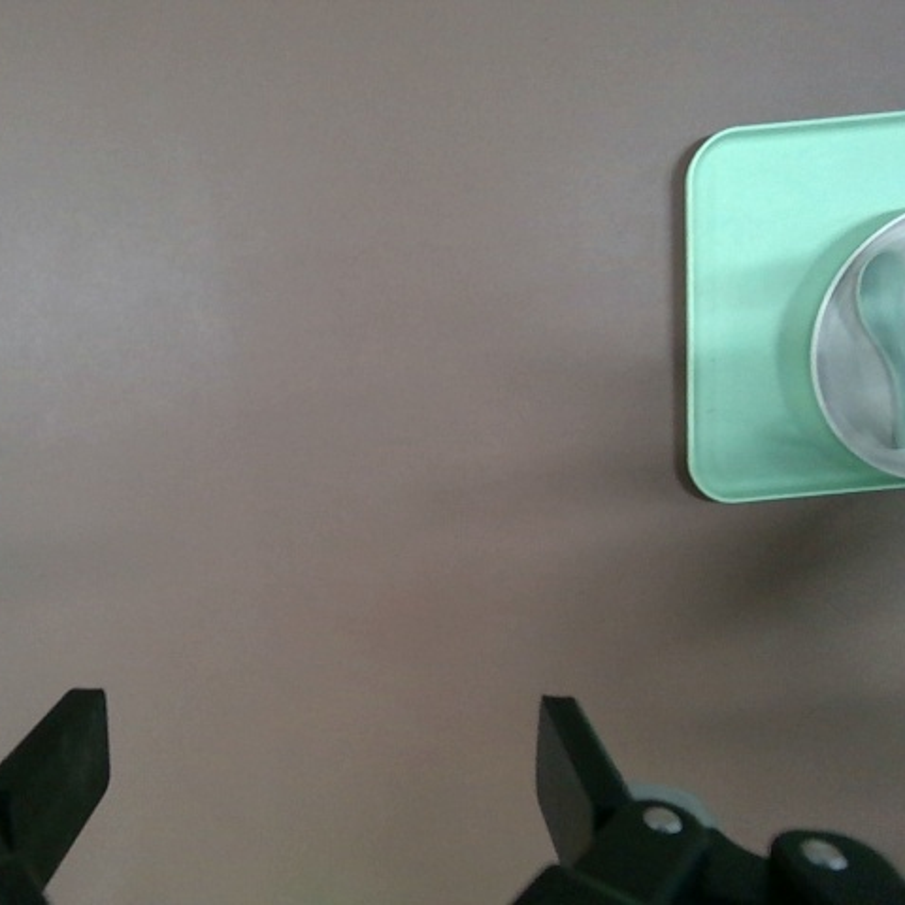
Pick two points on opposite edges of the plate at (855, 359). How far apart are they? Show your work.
Real size: about 17.8 cm
Edges: (888, 223), (888, 474)
Size in the image = 474 - 223 = 251 px
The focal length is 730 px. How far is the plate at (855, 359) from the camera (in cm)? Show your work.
Depth = focal length * real size / size in the image = 730 * 17.8 / 251 = 51.8 cm
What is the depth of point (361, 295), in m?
0.527
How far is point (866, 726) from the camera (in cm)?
59.1
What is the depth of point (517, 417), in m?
0.544
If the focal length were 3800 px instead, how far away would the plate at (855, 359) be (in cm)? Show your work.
Depth = focal length * real size / size in the image = 3800 * 17.8 / 251 = 269.5 cm
